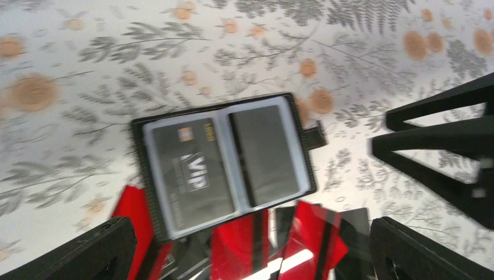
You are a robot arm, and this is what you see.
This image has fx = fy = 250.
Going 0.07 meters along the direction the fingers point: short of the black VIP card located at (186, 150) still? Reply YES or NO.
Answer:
YES
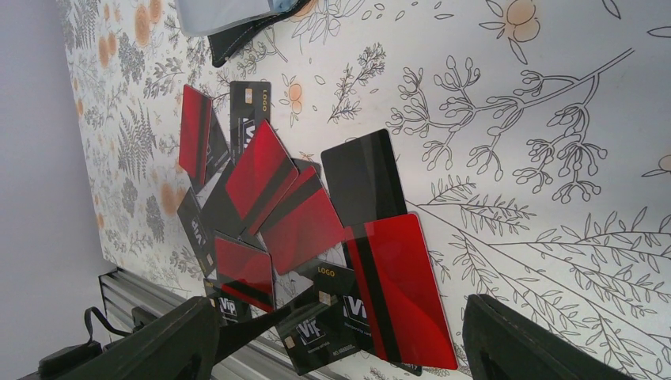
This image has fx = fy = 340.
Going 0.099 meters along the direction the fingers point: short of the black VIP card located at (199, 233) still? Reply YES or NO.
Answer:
YES
